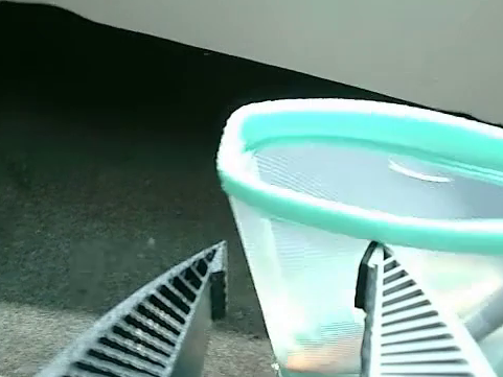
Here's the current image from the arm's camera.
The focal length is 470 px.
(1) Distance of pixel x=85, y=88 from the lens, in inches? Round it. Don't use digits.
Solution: seventeen inches
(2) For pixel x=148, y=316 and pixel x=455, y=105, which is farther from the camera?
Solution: pixel x=455, y=105
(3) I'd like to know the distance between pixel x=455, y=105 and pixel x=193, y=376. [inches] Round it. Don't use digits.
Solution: seventeen inches
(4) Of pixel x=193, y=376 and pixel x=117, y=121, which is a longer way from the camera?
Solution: pixel x=117, y=121
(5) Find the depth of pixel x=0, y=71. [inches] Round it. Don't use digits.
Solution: seventeen inches
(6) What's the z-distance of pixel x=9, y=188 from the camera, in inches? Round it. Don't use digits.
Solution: fifteen inches
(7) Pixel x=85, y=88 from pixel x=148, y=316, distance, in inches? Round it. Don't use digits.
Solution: fourteen inches
